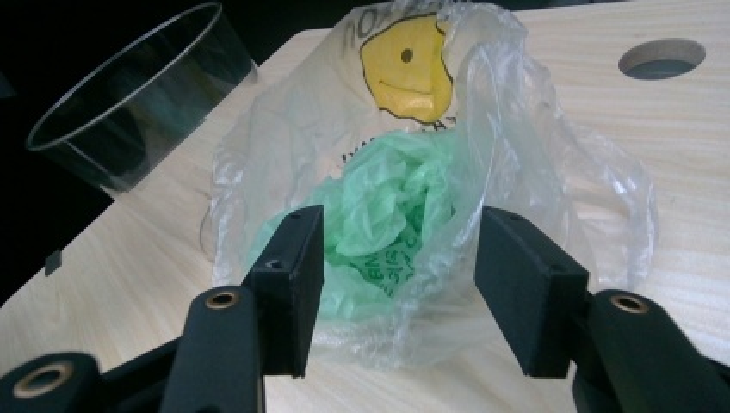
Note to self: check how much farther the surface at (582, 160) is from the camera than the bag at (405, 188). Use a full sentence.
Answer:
Along the viewing axis, the surface at (582, 160) lies beyond the bag at (405, 188) by 3.5 cm.
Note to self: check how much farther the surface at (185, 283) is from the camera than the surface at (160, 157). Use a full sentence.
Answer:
Along the viewing axis, the surface at (185, 283) lies beyond the surface at (160, 157) by 10.7 cm.
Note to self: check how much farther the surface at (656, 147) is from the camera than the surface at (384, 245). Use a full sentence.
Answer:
Along the viewing axis, the surface at (656, 147) lies beyond the surface at (384, 245) by 4.0 cm.
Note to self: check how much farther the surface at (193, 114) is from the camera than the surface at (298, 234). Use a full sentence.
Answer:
Along the viewing axis, the surface at (193, 114) lies beyond the surface at (298, 234) by 15.3 cm.
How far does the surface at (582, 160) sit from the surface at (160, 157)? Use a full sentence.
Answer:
distance from the surface at (160, 157) to the surface at (582, 160) is roughly 27.6 cm
